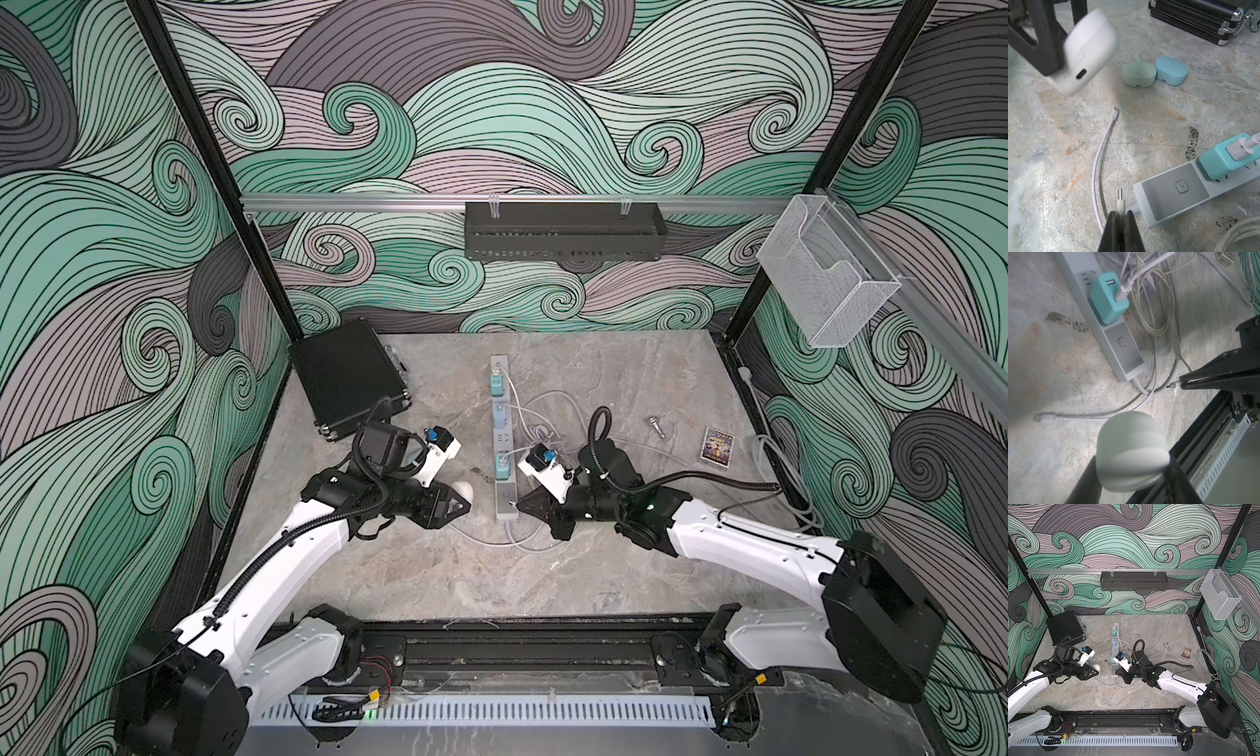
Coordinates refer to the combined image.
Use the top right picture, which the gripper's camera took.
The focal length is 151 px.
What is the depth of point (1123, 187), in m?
0.200
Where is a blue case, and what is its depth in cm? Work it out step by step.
Position in the image: (1171, 70)
Opposite edges: (1155, 66), (1186, 76)
Apparent size = √((1186 - 1155)² + (76 - 66)²) = 33 px
Physical size ≈ 5.6 cm
Depth = focal length · physical size / apparent size = 151 · 5.6 / 33 = 25.6 cm
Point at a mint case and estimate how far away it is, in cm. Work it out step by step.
Position in the image: (1139, 74)
Opposite edges: (1122, 70), (1155, 77)
Apparent size = √((1155 - 1122)² + (77 - 70)²) = 34 px
Physical size ≈ 5.8 cm
Depth = focal length · physical size / apparent size = 151 · 5.8 / 34 = 25.8 cm
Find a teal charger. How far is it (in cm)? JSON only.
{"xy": [1228, 157], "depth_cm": 14.0}
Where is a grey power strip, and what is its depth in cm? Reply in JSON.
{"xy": [1167, 193], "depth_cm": 16.8}
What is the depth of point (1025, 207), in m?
0.191
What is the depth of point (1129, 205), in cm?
18.7
